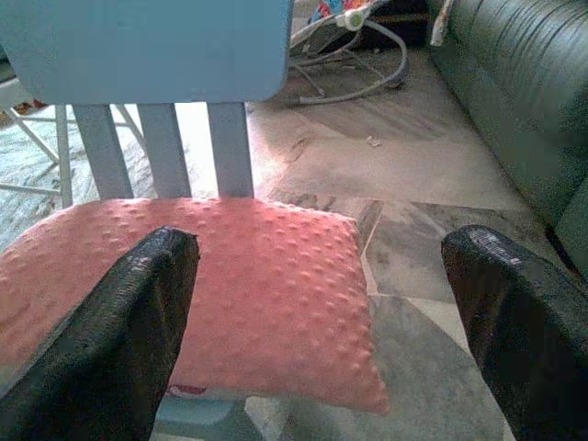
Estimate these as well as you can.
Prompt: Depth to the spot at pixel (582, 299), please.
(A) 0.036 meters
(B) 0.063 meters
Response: B

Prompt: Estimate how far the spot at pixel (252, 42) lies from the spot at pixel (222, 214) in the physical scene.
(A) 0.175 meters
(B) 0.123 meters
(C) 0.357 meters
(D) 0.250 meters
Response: A

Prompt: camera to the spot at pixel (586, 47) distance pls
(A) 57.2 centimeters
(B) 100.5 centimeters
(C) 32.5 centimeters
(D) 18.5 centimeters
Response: A

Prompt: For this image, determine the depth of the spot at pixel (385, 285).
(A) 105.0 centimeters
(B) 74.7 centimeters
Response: B

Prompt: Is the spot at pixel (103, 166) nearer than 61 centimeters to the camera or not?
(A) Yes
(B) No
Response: A

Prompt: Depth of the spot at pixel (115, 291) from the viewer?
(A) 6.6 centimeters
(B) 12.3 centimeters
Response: A

